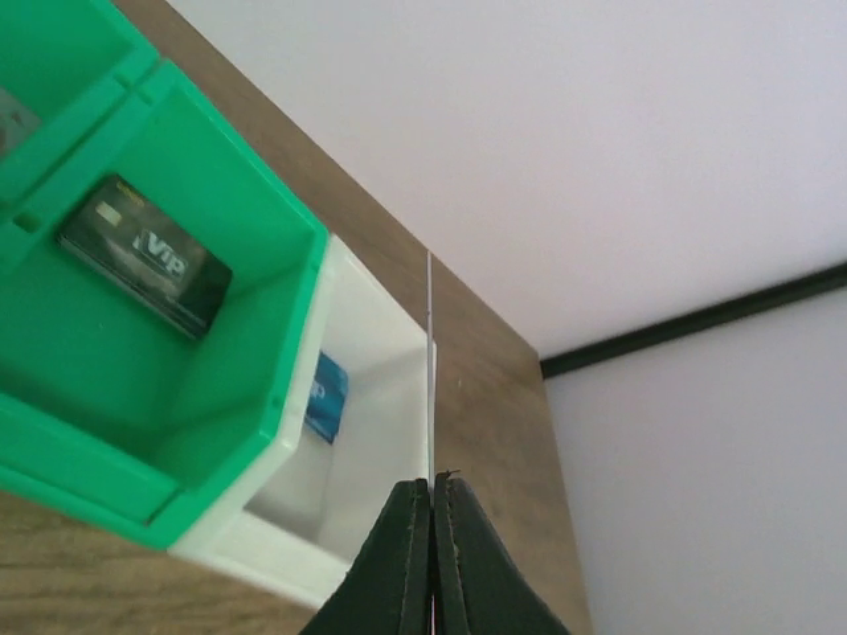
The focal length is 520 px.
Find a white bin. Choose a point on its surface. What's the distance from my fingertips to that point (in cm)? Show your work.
Where the fingertips would meet: at (432, 510), depth ≈ 9.5 cm
White bin: at (298, 558), depth ≈ 25.6 cm
Ahead = object depth - fingertip depth = 25.6 - 9.5 = 16.1 cm
Right of the fingertips ≈ -6.5 cm
Down from the fingertips ≈ 8.3 cm
Total distance = √(ahead² + right² + down²) = √(16.1² + (-6.5)² + 8.3²) = 19.2 cm
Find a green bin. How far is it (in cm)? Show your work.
Pixel: (134, 420)
Edges: (93, 522), (203, 97)
Size in pixels = √((203 - 93)² + (522 - 97)²) = 439 px
True size ≈ 19.5 cm
Distance = focal length · true size / size in pixels = 520 · 19.5 / 439 = 23.1 cm
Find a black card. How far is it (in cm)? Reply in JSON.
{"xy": [119, 232], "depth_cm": 26.6}
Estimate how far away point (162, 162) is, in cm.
26.6
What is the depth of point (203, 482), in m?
0.21
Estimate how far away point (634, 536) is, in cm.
74.5
